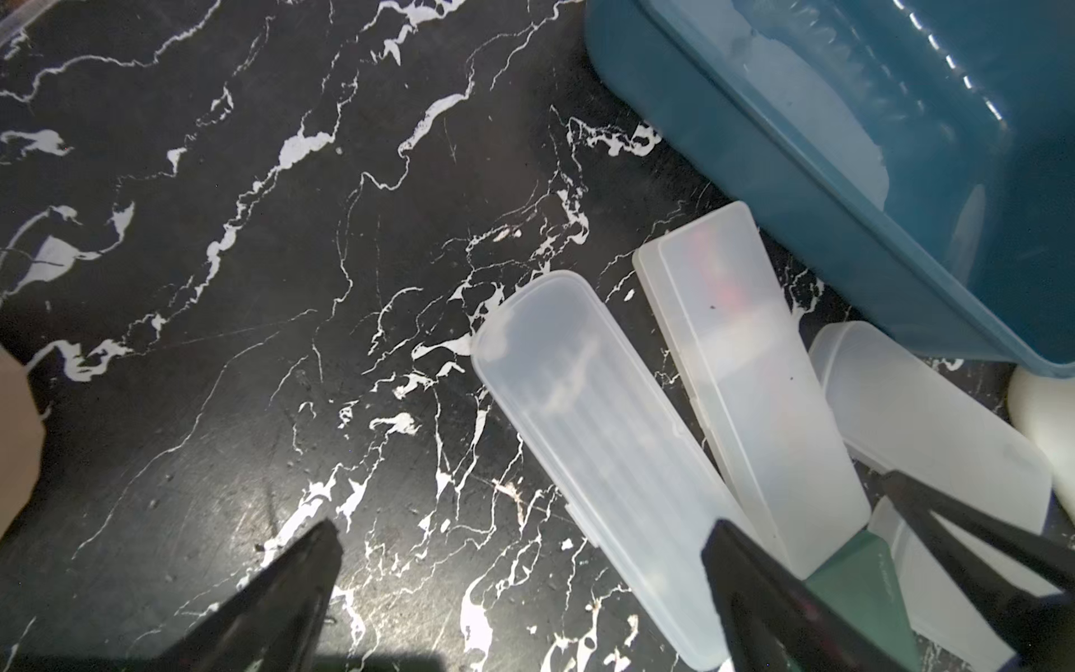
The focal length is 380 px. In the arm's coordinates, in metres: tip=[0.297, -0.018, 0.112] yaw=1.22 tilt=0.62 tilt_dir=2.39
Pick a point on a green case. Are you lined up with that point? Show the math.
Green case: pixel (855, 581)
Where the gripper would land if it went straight down: (471, 450)
Gap right in the image ~ 0.222 m
Gap up in the image ~ -0.077 m
Image right, in the arm's axes = (cos(yaw), sin(yaw)) = (cos(1.22), sin(1.22)) = (0.344, 0.939)
Image up, in the arm's axes = (-sin(yaw), cos(yaw)) = (-0.939, 0.344)
Move = gap right * image right + gap up * image up = 0.222 * (0.344, 0.939) + (-0.077) * (-0.939, 0.344) = (0.149, 0.182) m
New position = tip + move = (0.297, -0.018) + (0.149, 0.182) = (0.446, 0.164) m
Distance to move = sqrt(0.149**2 + 0.182**2) = 0.235 m
Lined up (within 0.02 m)? 0.235 >= 0.02, so no
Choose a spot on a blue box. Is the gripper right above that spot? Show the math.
Blue box: pixel (815, 203)
Where the gripper would land if it went straight down: (471, 450)
Gap right in the image ~ 0.166 m
Gap up in the image ~ 0.118 m
Image right, in the arm's axes = (cos(yaw), sin(yaw)) = (cos(1.22), sin(1.22)) = (0.344, 0.939)
Image up, in the arm's axes = (-sin(yaw), cos(yaw)) = (-0.939, 0.344)
Move = gap right * image right + gap up * image up = 0.166 * (0.344, 0.939) + 0.118 * (-0.939, 0.344) = (-0.054, 0.196) m
New position = tip + move = (0.297, -0.018) + (-0.054, 0.196) = (0.243, 0.178) m
Distance to move = sqrt((-0.054)**2 + 0.196**2) = 0.203 m
Lined up (within 0.02 m)? 0.203 >= 0.02, so no
